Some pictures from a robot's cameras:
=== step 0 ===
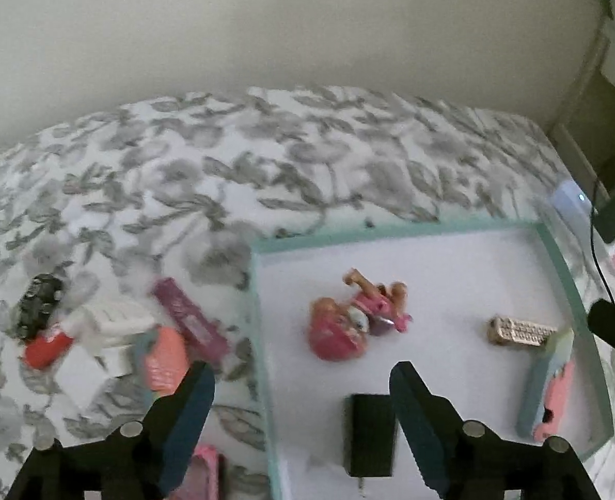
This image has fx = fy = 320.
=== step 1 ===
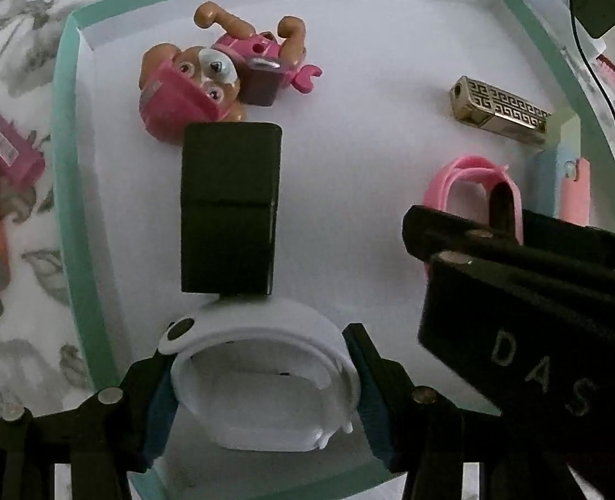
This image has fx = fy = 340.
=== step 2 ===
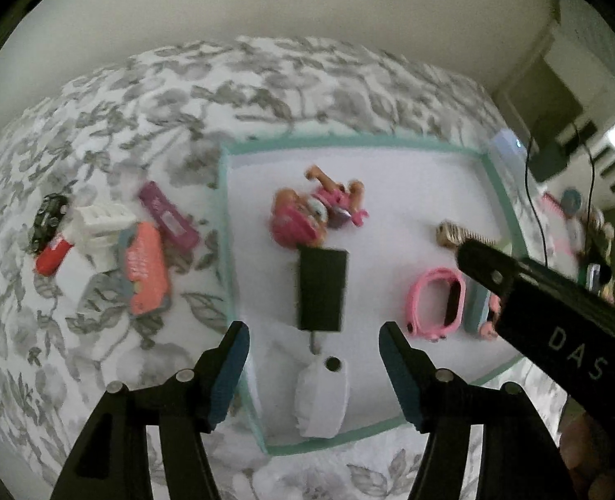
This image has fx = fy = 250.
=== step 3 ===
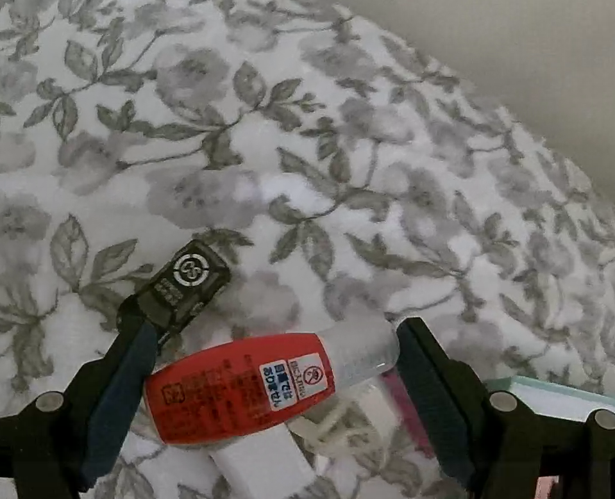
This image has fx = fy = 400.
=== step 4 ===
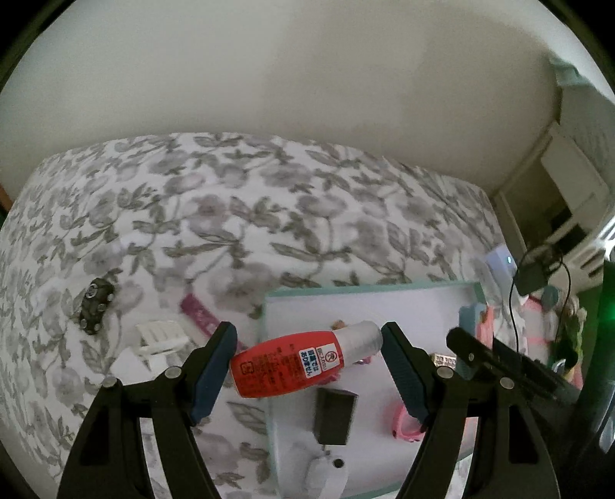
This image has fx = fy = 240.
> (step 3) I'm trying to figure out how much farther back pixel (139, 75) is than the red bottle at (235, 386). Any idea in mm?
About 173 millimeters.
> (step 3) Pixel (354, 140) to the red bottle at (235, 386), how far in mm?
About 243 millimeters.
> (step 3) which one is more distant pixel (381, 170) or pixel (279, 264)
Pixel (381, 170).
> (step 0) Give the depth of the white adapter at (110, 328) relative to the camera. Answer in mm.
About 175 millimeters.
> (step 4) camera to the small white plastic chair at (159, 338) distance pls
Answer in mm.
About 175 millimeters.
